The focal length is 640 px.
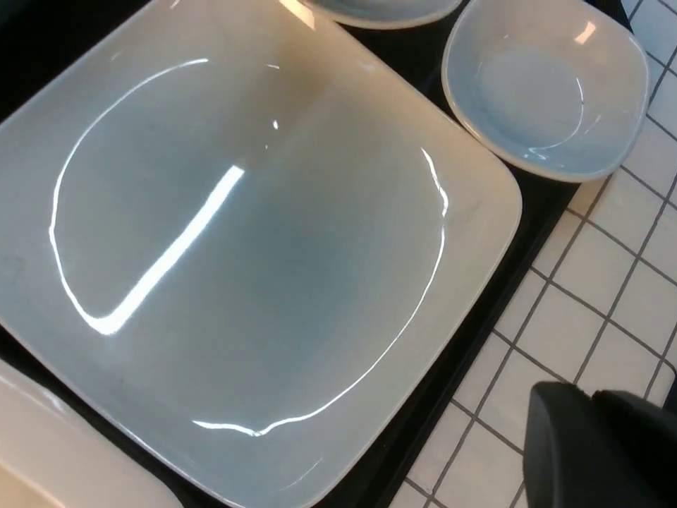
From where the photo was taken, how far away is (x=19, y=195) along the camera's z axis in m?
0.313

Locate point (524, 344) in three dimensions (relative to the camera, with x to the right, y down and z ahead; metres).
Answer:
(0.104, 0.051, 0.356)

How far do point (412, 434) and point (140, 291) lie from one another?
155 millimetres

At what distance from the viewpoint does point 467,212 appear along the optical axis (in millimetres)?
361

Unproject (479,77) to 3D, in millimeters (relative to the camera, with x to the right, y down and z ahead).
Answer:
(88, -110, 398)

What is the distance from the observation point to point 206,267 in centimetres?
32.9

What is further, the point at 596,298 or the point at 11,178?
the point at 596,298

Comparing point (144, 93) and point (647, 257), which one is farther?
point (647, 257)

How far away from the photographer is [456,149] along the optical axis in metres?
0.368

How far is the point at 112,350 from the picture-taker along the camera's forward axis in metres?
0.308

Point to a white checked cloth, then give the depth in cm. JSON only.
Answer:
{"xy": [601, 311], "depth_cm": 37.1}

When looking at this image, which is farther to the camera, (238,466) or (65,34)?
(65,34)

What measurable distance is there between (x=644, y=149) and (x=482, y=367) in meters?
0.186

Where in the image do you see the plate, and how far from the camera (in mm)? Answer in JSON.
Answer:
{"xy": [234, 233], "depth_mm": 337}

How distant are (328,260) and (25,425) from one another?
19.4cm

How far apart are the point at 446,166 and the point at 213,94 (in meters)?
0.138

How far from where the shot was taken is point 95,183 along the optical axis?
0.326 metres

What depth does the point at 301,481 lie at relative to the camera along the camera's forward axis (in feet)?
0.959

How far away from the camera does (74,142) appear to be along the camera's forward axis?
12.89 inches
